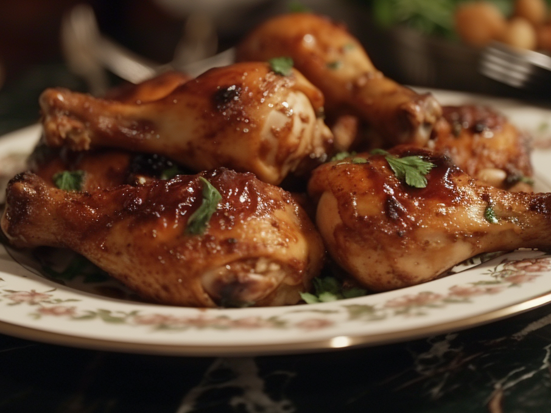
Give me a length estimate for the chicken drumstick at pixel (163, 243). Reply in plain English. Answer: It's 11.7 centimetres long.
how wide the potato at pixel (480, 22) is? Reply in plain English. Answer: I'd put it at 3.1 centimetres.
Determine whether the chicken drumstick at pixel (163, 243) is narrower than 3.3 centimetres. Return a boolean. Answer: False
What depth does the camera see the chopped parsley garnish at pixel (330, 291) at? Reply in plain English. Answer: Around 45.2 centimetres.
